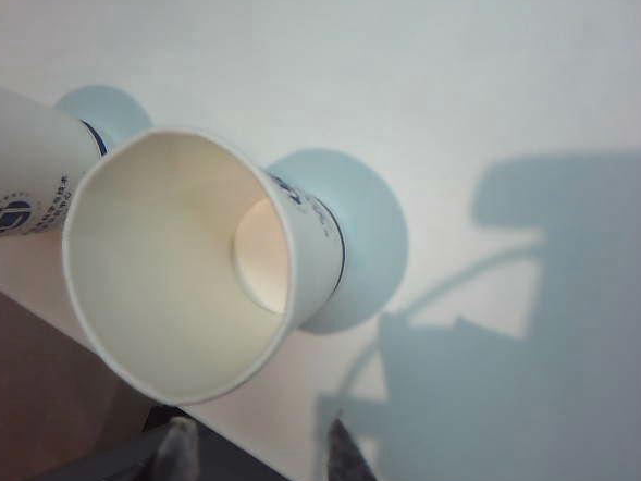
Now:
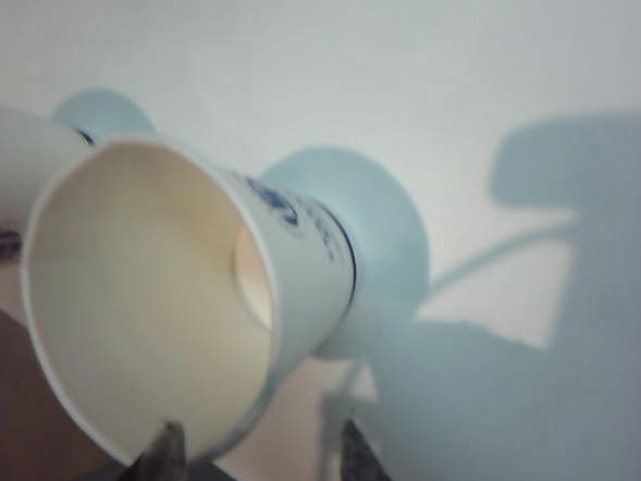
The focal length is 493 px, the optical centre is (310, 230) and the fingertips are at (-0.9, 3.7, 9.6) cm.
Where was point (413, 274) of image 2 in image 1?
[394, 267]
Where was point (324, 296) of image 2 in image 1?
[321, 283]
